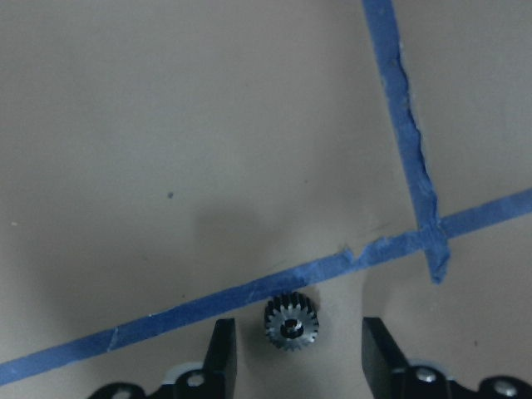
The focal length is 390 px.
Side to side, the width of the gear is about 21 millimeters.
